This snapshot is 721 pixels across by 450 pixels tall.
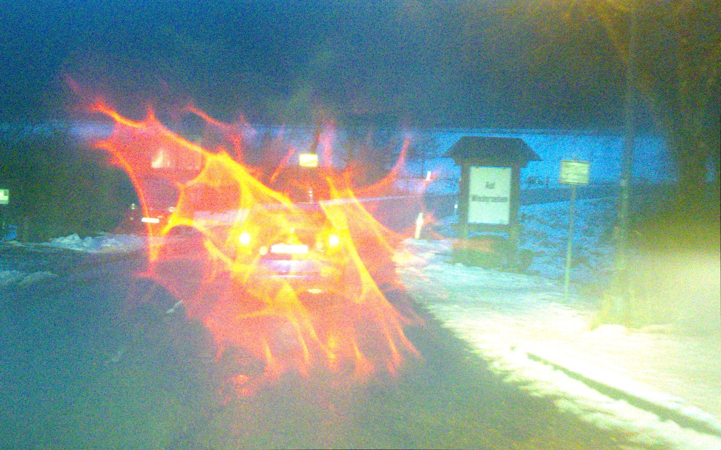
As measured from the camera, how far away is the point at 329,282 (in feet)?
59.2

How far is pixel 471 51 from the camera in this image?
19883 millimetres

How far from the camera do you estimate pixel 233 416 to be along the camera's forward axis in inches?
365

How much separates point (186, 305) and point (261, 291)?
1.10 m

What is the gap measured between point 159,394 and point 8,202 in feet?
63.9

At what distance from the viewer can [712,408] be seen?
9.01 meters

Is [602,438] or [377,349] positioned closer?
[602,438]

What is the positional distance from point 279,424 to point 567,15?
11.2 m

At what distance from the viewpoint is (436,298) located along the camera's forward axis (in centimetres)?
2070

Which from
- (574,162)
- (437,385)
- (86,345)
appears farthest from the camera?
(574,162)

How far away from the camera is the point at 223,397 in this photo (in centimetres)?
1012

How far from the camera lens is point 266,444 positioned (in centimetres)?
822

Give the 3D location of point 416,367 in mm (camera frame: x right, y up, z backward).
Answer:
(534, -1335, -11747)

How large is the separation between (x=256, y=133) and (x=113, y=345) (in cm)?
5531

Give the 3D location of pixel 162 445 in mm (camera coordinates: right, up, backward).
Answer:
(-1227, -1402, -8073)

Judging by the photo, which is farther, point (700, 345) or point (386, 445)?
point (700, 345)

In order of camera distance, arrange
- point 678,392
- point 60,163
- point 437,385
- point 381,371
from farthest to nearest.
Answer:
1. point 60,163
2. point 381,371
3. point 437,385
4. point 678,392

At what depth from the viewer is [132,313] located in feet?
55.9

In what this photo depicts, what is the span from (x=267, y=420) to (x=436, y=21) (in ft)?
35.0

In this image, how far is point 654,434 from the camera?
28.6 feet

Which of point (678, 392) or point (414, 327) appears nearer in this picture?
point (678, 392)

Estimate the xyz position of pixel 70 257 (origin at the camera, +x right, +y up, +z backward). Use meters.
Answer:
(-6.02, -0.77, -26.93)

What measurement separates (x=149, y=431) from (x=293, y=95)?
6028cm
